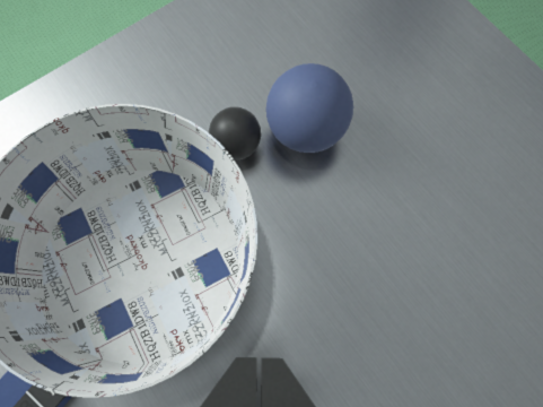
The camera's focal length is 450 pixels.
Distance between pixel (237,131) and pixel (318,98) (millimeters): 63 mm
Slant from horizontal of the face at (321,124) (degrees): 51°
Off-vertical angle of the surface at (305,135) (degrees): 25°
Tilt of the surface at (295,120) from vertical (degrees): 40°
